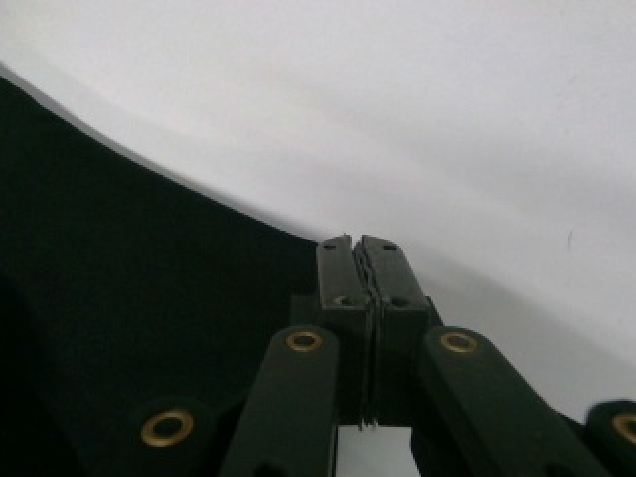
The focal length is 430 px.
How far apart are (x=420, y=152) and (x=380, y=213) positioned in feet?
0.094

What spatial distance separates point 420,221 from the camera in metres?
0.149

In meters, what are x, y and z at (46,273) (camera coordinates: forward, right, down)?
(0.181, -0.115, 0.015)

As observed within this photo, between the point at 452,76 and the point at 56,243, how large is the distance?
0.590ft

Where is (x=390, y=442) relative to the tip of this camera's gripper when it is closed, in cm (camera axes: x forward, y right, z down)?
(0.4, 1.2, 4.8)

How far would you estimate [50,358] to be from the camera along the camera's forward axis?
0.545ft

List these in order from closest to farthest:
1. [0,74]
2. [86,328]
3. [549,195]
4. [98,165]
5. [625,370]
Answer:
[625,370], [549,195], [86,328], [98,165], [0,74]

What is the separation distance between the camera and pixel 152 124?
0.185 meters

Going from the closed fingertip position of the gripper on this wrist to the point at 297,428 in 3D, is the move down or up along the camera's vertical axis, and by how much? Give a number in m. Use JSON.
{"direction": "down", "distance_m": 0.017}

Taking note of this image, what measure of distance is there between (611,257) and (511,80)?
0.246 feet

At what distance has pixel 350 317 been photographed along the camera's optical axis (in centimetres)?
7.9

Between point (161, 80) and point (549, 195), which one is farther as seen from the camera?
point (161, 80)

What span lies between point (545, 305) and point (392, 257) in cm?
6.4

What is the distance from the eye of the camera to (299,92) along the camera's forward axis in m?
0.179

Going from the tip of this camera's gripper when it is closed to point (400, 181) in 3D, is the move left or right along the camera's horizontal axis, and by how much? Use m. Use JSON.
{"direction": "right", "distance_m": 0.022}

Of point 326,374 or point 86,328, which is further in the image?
point 86,328

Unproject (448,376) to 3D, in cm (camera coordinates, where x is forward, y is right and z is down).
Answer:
(6.3, 1.9, 2.0)

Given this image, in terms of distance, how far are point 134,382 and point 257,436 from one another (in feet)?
0.408

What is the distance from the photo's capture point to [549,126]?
0.508ft

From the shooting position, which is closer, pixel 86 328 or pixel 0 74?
pixel 86 328

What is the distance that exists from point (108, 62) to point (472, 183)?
0.175 meters

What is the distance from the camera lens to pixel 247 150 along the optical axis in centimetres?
17.2

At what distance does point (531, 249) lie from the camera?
0.456ft

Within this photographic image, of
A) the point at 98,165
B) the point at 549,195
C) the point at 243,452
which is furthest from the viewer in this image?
the point at 98,165

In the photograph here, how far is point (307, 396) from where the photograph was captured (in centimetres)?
6.0

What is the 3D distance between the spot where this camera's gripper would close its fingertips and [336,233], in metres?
0.041

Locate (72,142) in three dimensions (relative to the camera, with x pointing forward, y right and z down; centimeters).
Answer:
(19.6, -11.3, -4.4)
